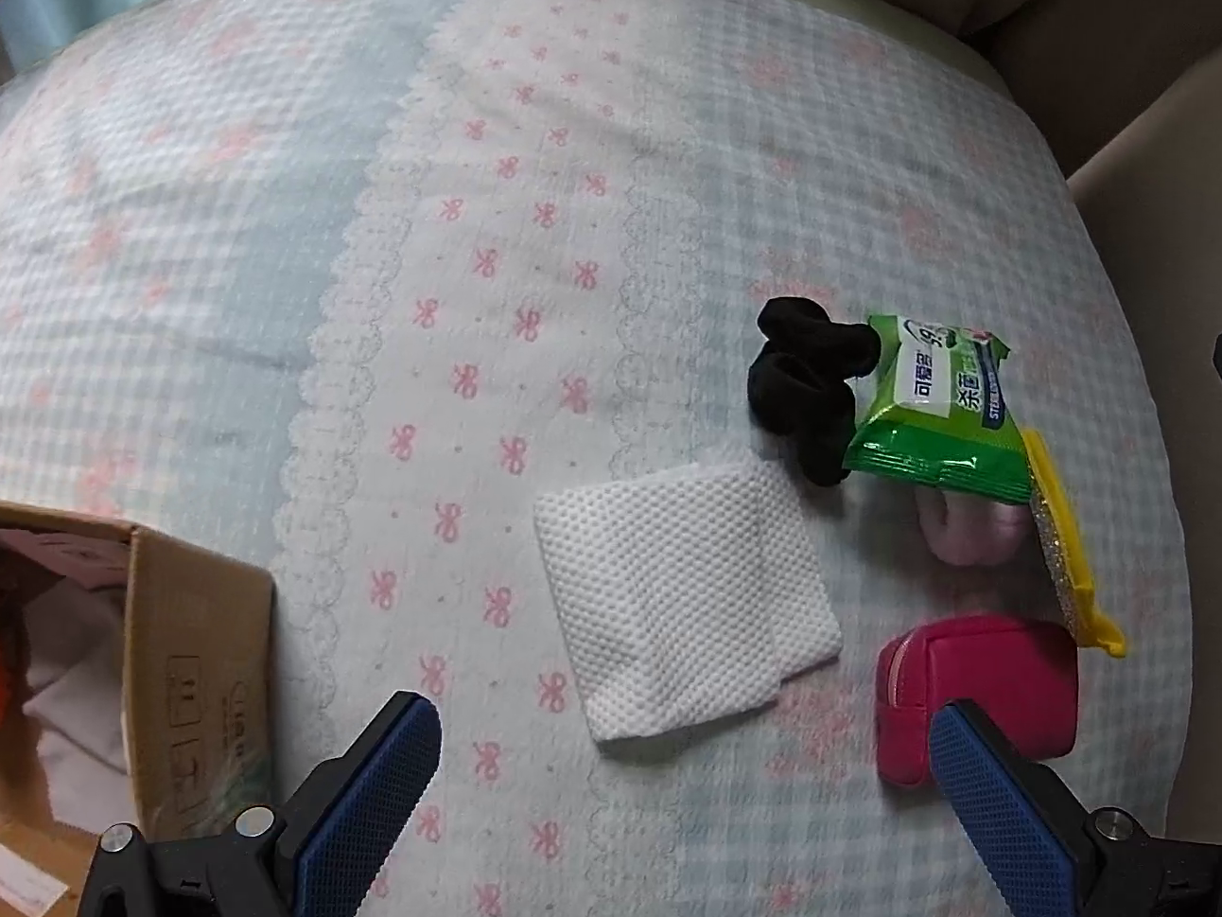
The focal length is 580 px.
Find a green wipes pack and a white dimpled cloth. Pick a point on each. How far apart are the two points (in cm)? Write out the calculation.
Green wipes pack: at (935, 426), depth ≈ 20.9 cm
White dimpled cloth: at (689, 592), depth ≈ 22.5 cm
Gap in the image plane ≈ 11.5 cm
Depth gap = 22.5 - 20.9 = 1.6 cm
Distance = √(gap in the image plane² + depth gap²) = √(11.5² + 1.6²) = 11.6 cm
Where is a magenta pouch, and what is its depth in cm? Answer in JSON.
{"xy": [1015, 665], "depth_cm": 22.3}
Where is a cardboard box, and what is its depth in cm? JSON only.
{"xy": [216, 635], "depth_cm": 14.5}
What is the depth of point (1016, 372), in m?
0.300
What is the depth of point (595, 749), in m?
0.216
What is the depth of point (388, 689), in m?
0.202
